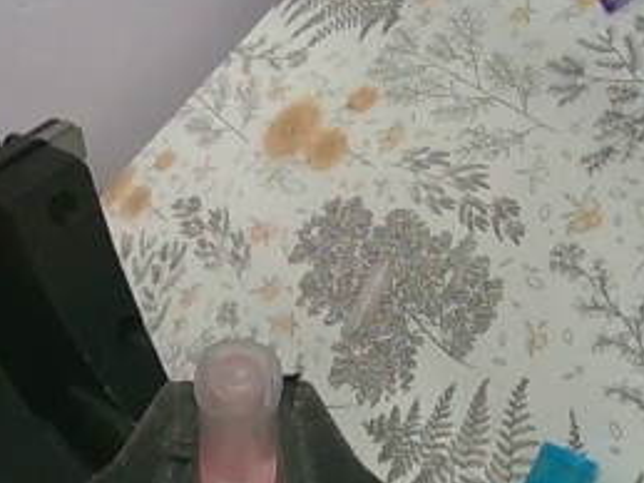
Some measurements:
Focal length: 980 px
- Which is nearer to us in this shot, the surface at (640, 464) or the surface at (602, 80)?
- the surface at (640, 464)
- Which is nearer to us in this shot, the surface at (55, 424) or the surface at (593, 85)?
- the surface at (55, 424)
- Which is nearer to us in this shot, the surface at (590, 245) or the surface at (314, 312)?
- the surface at (590, 245)
